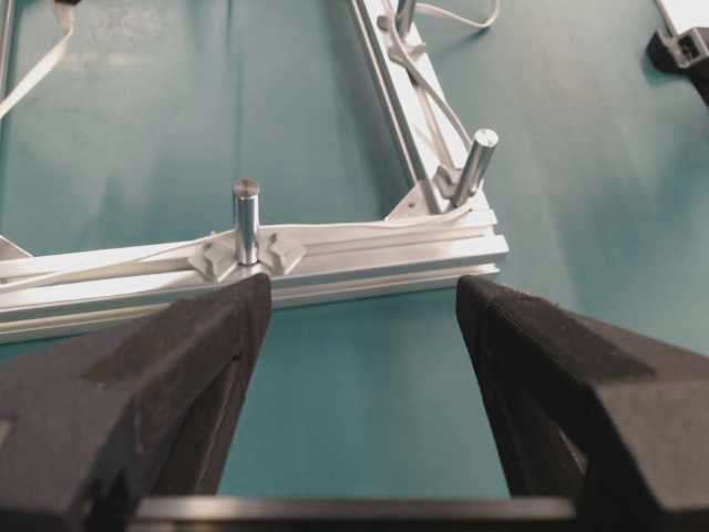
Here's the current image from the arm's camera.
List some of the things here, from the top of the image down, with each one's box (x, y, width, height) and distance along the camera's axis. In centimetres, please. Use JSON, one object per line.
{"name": "silver aluminum frame", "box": [0, 0, 508, 342], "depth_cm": 36.7}
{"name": "black plastic part", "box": [647, 28, 62, 77], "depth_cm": 52.1}
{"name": "silver metal peg", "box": [453, 129, 46, 77], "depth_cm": 35.2}
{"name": "silver metal peg", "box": [233, 180, 27, 85], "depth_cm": 31.7}

